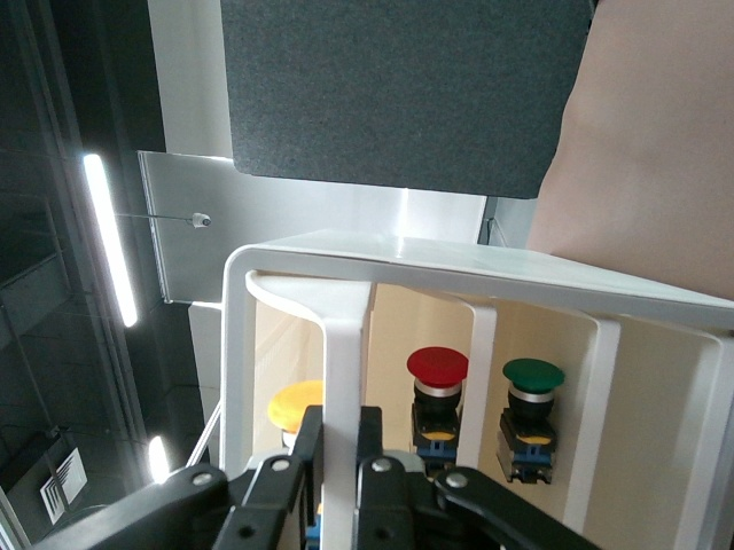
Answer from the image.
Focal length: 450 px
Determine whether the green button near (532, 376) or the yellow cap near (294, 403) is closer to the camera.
The yellow cap.

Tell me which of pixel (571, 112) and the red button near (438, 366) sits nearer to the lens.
The red button near (438, 366).

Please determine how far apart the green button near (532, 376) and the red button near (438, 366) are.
6.8 cm.

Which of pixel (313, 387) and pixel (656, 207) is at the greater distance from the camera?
Pixel (656, 207).

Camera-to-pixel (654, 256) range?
35.2 cm.

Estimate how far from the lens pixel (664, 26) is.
37.3 cm.

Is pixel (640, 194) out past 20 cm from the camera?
Yes.

